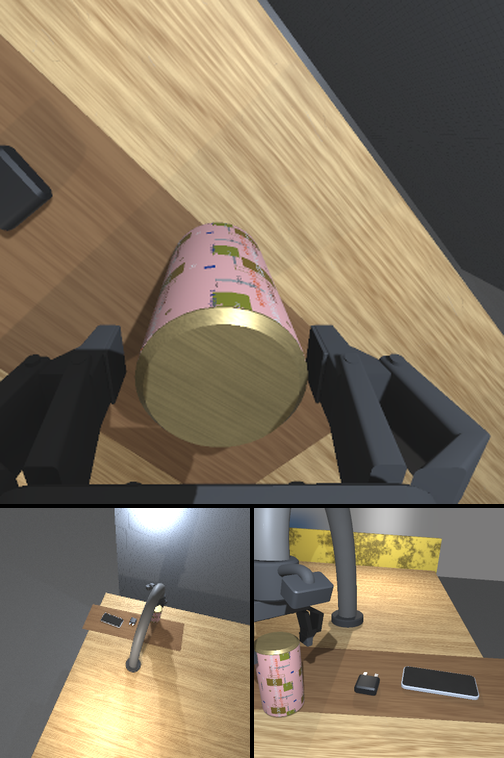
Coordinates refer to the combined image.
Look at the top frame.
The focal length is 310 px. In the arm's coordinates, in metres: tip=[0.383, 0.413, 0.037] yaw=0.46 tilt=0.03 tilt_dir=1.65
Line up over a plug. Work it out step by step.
Plug: pixel (1, 189)
Where the gripper would land: (214, 259)
Error right in the image ≈ -0.131 m
Error up in the image ≈ 0.051 m
Image right, in the arm's axes = (cos(yaw), sin(yaw)) = (cos(0.46), sin(0.46)) = (0.896, 0.444)
Image up, in the arm's axes = (-sin(yaw), cos(yaw)) = (-0.444, 0.896)
Move = error right × image right + error up × image up = -0.131 × (0.896, 0.444) + 0.051 × (-0.444, 0.896) = (-0.140, -0.012) m
New position = tip + move = (0.383, 0.413) + (-0.140, -0.012) = (0.243, 0.401) m
Distance to move = √((-0.140)² + (-0.012)²) = 0.141 m
Already lined up (within 0.02 m)? 0.141 ≥ 0.02, so no
